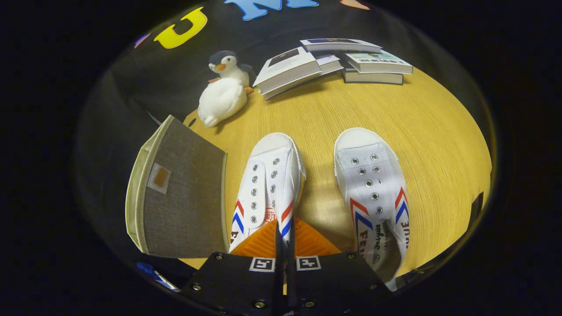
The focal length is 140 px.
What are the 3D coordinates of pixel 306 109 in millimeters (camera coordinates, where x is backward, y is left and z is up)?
(-302, -49, 139)

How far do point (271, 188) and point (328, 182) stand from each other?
10.6cm

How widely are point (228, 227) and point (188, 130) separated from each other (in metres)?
0.228

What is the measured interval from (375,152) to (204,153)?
11.64 inches

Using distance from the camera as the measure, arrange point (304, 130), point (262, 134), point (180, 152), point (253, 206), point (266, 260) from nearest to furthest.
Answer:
point (266, 260) < point (253, 206) < point (180, 152) < point (304, 130) < point (262, 134)

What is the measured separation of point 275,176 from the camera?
151mm

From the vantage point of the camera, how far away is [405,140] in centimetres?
18.6

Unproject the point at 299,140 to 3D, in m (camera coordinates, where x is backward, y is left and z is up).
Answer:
(-0.275, -0.028, 0.052)

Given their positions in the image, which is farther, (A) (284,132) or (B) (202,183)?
(A) (284,132)

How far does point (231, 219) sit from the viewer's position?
0.813 feet

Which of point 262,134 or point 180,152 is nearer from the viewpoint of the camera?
point 180,152

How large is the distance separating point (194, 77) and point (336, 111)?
778 mm

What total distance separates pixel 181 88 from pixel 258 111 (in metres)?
0.668

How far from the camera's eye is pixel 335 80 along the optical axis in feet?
1.024

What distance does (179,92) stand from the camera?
1.924ft

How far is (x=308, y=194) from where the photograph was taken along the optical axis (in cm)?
22.0

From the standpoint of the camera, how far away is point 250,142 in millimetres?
328

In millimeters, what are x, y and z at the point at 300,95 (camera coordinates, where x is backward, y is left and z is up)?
(-332, -40, 203)

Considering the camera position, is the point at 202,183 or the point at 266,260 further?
the point at 202,183

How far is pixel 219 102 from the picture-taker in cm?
34.1

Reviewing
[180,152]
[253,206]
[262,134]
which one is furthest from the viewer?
[262,134]

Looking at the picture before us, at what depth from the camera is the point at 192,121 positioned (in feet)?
1.929

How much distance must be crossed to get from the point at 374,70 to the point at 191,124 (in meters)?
0.764
